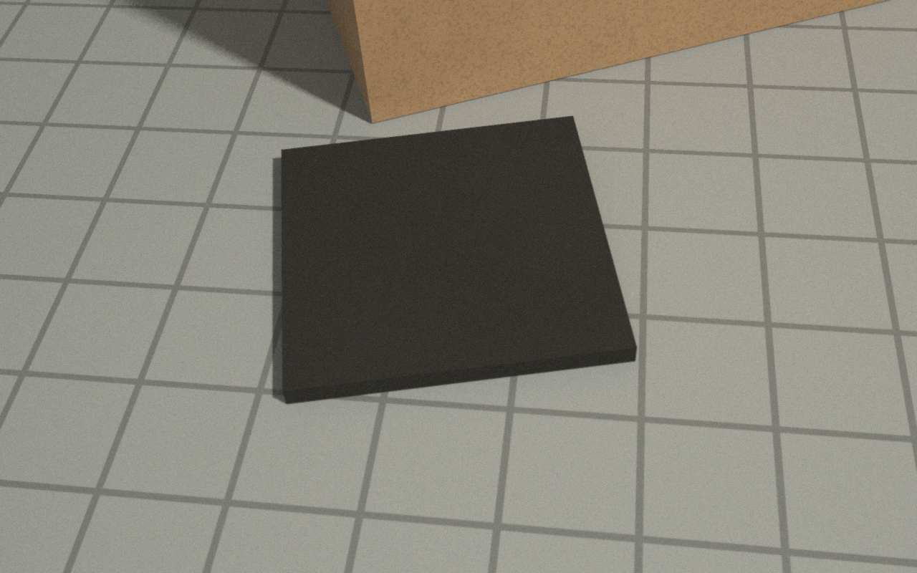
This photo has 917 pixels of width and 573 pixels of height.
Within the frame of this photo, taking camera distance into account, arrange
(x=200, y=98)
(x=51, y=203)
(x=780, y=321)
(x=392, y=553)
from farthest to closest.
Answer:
1. (x=200, y=98)
2. (x=51, y=203)
3. (x=780, y=321)
4. (x=392, y=553)

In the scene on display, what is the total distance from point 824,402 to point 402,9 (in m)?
0.189

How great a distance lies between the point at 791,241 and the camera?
35.3 cm

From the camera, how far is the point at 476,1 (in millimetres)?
375

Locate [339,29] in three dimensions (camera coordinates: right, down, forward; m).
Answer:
(-0.047, -0.103, 0.428)

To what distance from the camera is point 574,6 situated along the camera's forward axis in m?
0.389

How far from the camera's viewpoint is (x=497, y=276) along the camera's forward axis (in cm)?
34.1

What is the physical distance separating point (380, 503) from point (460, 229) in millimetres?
100

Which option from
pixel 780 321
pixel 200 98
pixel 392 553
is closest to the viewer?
pixel 392 553

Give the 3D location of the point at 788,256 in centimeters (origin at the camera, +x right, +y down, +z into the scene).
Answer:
(10.8, -1.0, 34.9)

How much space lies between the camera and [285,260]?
0.350 m

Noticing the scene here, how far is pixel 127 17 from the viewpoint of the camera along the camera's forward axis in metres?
0.455

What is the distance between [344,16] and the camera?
40.1cm

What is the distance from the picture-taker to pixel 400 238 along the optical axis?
0.354m

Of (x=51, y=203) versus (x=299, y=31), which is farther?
(x=299, y=31)

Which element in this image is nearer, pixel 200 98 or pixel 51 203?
pixel 51 203

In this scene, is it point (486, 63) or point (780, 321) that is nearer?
point (780, 321)

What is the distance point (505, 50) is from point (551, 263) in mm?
96

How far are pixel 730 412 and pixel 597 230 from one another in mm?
76

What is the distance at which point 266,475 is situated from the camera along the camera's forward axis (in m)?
0.307

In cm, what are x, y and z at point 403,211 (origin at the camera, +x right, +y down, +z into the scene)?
(-1.9, -2.5, 36.2)

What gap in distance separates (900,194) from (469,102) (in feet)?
0.516

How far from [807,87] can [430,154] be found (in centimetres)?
14.6
